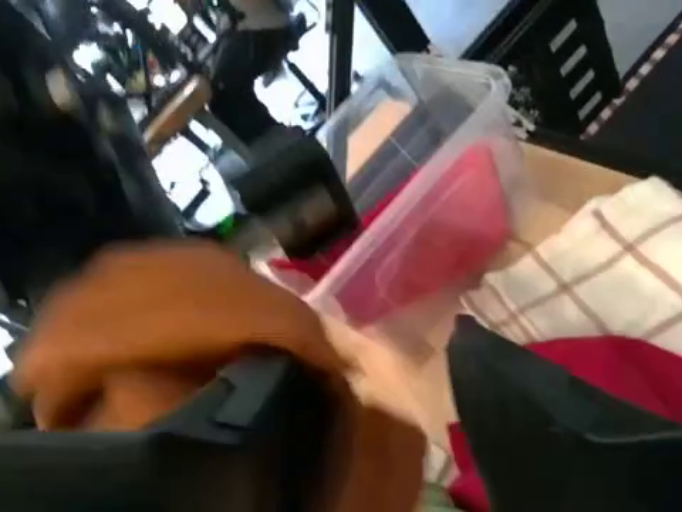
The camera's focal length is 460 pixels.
1. If the camera had to face the checked white towel at pixel (644, 275) squarely, which way would it rotate, right or left?
right
2. Would the checked white towel at pixel (644, 275) be right of centre in a horizontally flipped copy of this image?
no
3. To set a sponge in the same half of the image as the part of the red towel at pixel (637, 371), should the robot put it in the left or right half?
right
